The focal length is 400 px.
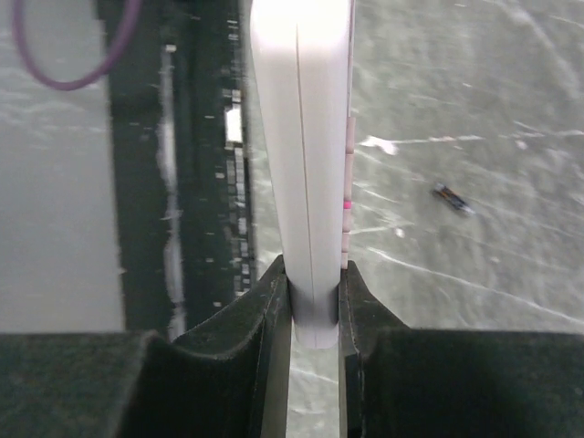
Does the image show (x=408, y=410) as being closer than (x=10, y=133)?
Yes

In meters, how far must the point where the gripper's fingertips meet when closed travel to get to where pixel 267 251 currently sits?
0.22

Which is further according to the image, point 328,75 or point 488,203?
point 488,203

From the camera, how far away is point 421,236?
1.180ft

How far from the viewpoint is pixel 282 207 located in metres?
0.09

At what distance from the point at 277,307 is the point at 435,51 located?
1.120ft

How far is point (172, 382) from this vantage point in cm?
4.0

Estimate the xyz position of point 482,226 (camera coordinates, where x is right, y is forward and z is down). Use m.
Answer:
(0.179, 0.355, 0.007)

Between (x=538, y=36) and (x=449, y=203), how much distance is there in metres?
0.18

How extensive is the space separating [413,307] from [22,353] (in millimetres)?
361

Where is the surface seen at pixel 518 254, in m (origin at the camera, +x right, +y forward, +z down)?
(0.214, 0.353, 0.033)

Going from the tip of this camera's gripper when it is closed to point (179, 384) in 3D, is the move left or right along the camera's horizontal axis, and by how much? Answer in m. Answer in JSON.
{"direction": "left", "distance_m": 0.021}

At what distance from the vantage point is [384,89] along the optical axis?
1.182 ft

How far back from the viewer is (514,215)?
353mm

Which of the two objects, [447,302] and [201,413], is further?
[447,302]

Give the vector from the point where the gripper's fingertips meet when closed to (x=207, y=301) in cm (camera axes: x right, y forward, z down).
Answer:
(-8.6, 22.5, 5.8)

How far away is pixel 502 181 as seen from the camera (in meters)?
0.35

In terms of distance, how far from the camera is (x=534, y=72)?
34.9cm

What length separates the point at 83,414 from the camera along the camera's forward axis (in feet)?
0.10

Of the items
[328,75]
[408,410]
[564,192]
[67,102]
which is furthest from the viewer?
[67,102]

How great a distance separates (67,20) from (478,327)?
1.546ft

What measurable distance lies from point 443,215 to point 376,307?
0.957 ft

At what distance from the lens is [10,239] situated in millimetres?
385

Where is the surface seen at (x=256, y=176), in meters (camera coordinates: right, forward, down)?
(-0.031, 0.370, -0.039)

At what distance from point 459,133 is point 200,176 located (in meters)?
0.24

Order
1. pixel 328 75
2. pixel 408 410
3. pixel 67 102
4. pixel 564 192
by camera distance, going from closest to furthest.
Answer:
pixel 408 410 → pixel 328 75 → pixel 564 192 → pixel 67 102

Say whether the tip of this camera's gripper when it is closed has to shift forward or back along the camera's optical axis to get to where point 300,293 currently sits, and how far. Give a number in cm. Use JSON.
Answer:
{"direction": "back", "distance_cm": 2.9}
